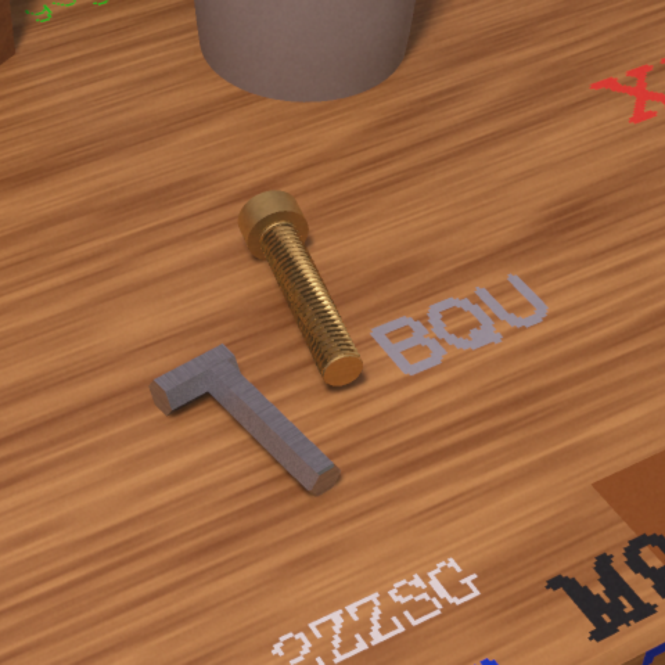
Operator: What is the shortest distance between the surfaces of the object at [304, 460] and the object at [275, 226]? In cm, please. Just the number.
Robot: 1.0
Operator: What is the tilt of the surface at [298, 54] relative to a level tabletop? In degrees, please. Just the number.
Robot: 87
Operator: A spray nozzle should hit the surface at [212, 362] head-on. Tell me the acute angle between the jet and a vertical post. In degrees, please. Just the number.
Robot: 0
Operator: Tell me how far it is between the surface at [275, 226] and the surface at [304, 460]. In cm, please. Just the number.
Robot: 5.6
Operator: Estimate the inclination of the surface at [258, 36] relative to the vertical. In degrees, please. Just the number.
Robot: 3
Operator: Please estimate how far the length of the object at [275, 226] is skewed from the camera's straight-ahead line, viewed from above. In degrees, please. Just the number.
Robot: 21
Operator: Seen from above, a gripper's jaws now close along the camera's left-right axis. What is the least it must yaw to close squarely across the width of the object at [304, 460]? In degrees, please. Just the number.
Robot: 41
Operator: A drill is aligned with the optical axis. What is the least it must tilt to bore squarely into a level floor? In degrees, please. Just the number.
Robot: 45
